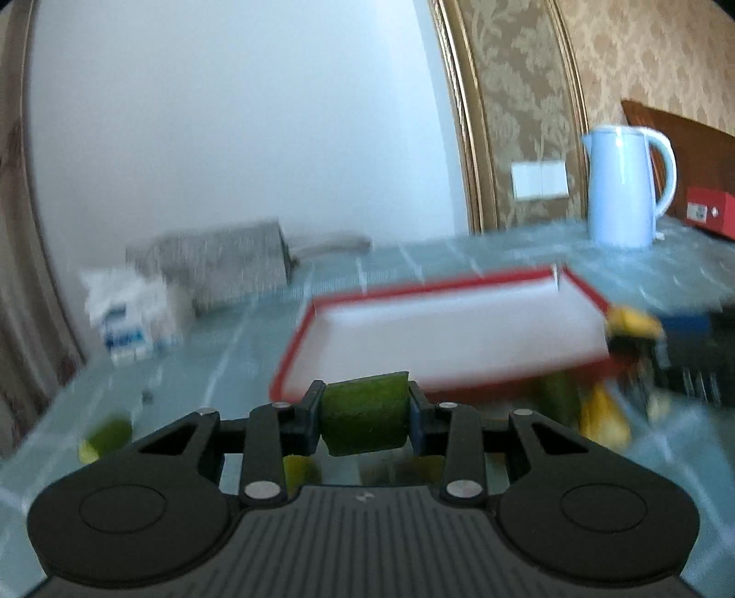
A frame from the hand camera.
Question: Report the depth value at the spot at pixel (383, 419). Measure in centimeters.
Answer: 12.2 cm

Question: distance from camera to the spot at pixel (234, 140), in centimeters?
Answer: 72.1 cm

Question: What's the camera's distance to the spot at pixel (318, 458), in centimeters?
Answer: 22.6 cm

Question: Depth of the spot at pixel (173, 282) minus depth of the spot at pixel (538, 428), in centimeters?
Answer: 37.3 cm

